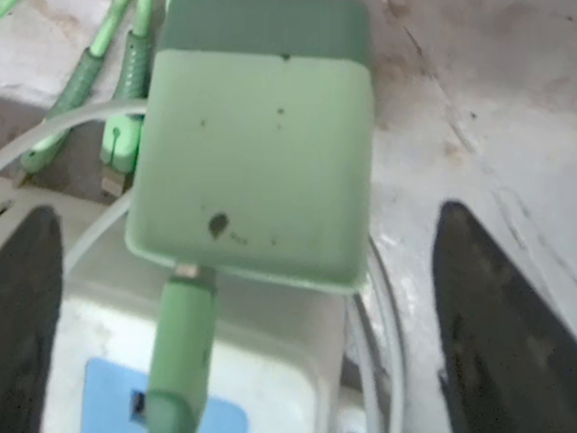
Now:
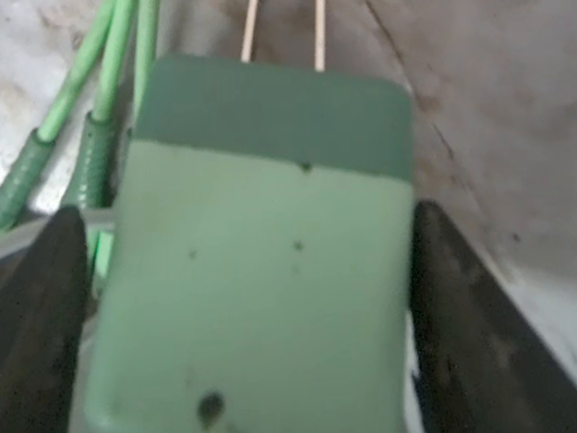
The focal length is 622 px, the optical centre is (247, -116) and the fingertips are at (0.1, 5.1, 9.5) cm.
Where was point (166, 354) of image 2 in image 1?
[184, 190]
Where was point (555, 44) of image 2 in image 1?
out of view
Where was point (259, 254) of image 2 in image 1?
[252, 119]
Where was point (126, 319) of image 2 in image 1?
[154, 169]
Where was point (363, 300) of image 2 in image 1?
[332, 146]
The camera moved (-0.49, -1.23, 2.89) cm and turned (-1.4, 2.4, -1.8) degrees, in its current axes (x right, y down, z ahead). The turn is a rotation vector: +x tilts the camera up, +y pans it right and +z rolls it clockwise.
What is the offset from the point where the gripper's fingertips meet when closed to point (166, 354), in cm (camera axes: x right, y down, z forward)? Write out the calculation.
Match in image 1: (184, 190)
Lens distortion: small
Corrected for the turn = (184, 190) rotated by (1.4, -2.4, 1.8) degrees = (149, 170)
Disparity in y = 170 − 354 = -184 px
Pixels from centre = 170 − (-116) = 286 px
Depth = (focal length × move down − pixels from centre × move ahead) / disparity = (622 × (-1.23) − 286 × 2.89) / (-184) = (-765.06 − 826.54) / (-184) = -1591.6 / (-184) = 8.7 cm
Right of the camera ≈ -1.1 cm
Down from the camera ≈ 6.1 cm
Offset = (right, down, depth) − fingertips = (-1.1, 6.1, 8.7) − (0.1, 5.1, 9.5) = (-1.2, 1.0, -0.8) cm
Would closing now pinch that exact spot? yes
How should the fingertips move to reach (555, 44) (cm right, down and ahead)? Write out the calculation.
Match in image 1: out of view, so can't triangulate
Depth by eye ≈ 10.4 cm
Right of the camera ≈ 5.2 cm
Down from the camera ≈ 2.5 cm
Offset = (right, down, depth) − fingertips = (5.2, 2.5, 10.4) − (0.1, 5.1, 9.5) = (5.1, -2.6, 0.9) cm
Would closing now pinch that exact spot? no
